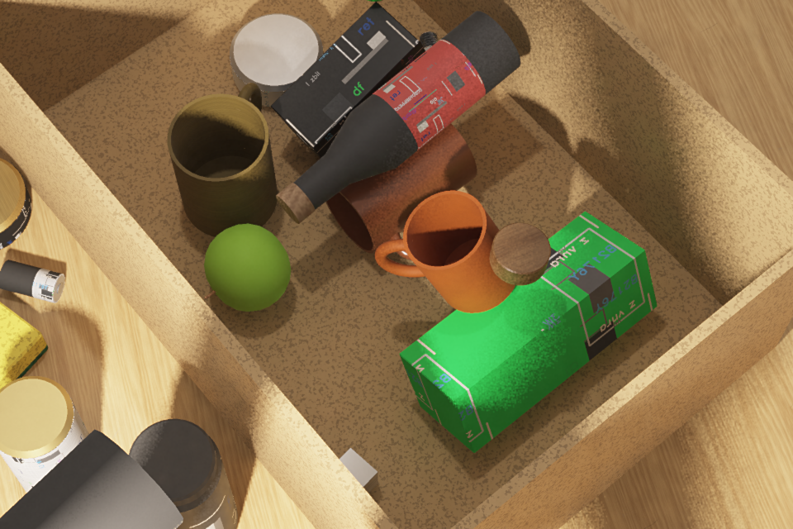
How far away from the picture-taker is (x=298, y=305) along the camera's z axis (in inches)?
53.35

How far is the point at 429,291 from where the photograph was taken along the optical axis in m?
1.36

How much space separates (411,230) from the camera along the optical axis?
1.25 m

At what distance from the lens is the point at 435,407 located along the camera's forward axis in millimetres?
1274

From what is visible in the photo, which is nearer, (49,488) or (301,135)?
(49,488)

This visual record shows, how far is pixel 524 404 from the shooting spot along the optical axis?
1275 millimetres

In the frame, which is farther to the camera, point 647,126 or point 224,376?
point 647,126

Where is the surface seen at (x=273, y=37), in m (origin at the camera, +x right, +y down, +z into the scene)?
(-0.112, -0.206, 1.435)

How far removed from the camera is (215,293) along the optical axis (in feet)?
4.34

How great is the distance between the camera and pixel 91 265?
1.38 meters

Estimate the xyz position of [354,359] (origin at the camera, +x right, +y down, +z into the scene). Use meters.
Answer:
(-0.035, 0.081, 1.333)

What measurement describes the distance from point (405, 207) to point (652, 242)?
22.3cm

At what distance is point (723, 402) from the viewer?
4.324 feet

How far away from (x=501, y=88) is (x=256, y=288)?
1.045 ft

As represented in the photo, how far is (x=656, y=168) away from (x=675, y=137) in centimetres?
6.1

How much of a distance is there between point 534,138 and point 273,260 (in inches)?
11.11

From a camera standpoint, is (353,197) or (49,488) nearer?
(49,488)
